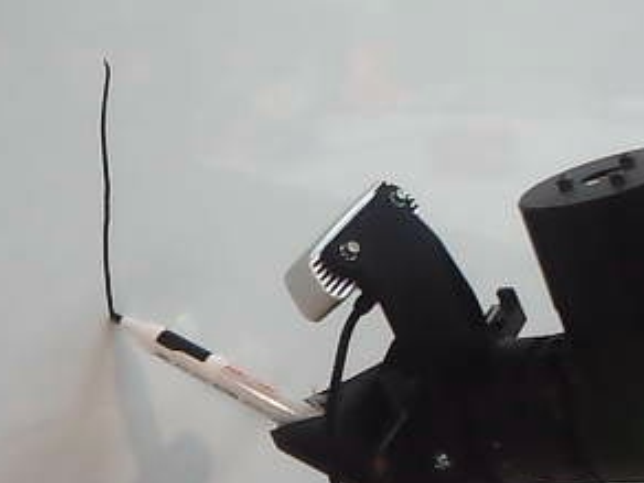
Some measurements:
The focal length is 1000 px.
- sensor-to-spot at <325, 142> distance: 562 mm
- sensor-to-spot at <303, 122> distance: 551 mm
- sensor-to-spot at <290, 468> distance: 593 mm
